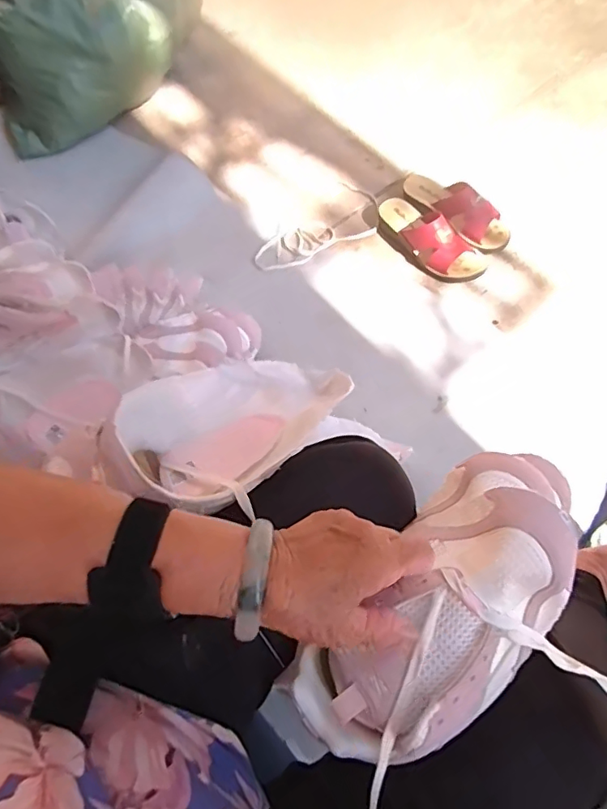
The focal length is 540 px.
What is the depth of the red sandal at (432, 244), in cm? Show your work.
Edge pixels: (383, 200), (472, 279)
Real size ≈ 21.5 cm
Apparent size = √((472 − 383)² + (279 − 200)²) = 119 px
Distance from the camera = focal length × real size ÷ apparent size = 540 × 21.5 ÷ 119 = 97.6 cm
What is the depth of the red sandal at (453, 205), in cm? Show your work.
Edge pixels: (410, 173), (508, 242)
Real size ≈ 22.4 cm
Apparent size = √((508 − 410)² + (242 − 173)²) = 120 px
Distance from the camera = focal length × real size ÷ apparent size = 540 × 22.4 ÷ 120 = 100.8 cm
